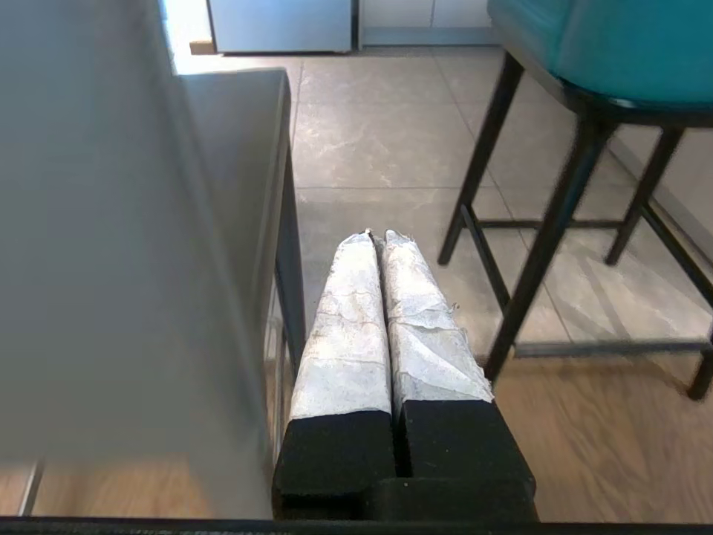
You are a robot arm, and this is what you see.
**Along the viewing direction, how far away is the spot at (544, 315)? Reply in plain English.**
It's roughly 1.060m from the lens.

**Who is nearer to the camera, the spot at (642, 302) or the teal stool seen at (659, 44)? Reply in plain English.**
The teal stool seen at (659, 44), I think.

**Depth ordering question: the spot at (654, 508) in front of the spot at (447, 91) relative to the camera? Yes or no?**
yes

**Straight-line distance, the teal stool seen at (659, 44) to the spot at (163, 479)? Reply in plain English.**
Around 0.887m, point to point.

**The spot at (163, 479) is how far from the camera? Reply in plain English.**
Approximately 0.770m.

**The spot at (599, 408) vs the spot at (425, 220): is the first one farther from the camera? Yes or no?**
no

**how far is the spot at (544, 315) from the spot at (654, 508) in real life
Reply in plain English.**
I get 0.410m.

